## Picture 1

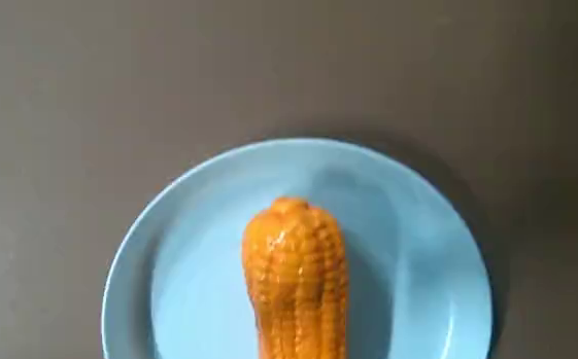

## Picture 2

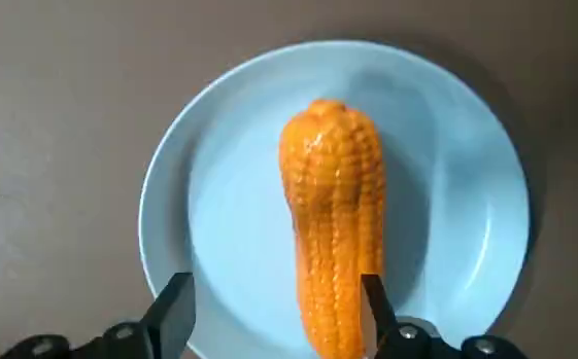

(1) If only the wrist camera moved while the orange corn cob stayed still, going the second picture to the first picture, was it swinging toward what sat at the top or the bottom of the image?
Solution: the top
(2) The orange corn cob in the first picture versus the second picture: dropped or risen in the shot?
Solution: dropped
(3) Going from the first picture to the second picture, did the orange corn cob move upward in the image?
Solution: yes
